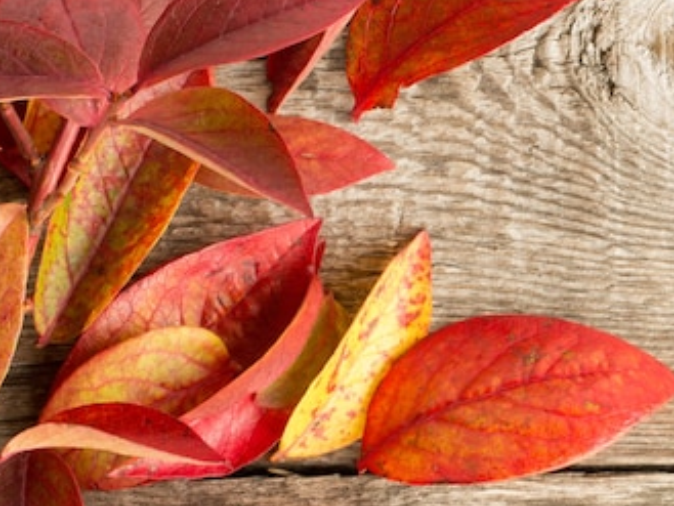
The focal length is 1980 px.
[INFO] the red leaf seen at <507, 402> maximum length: 5.0 cm.
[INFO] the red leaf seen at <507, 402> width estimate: 2.5 cm.
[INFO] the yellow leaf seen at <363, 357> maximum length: 4.1 cm.
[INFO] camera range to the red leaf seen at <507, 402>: 32.0 cm.
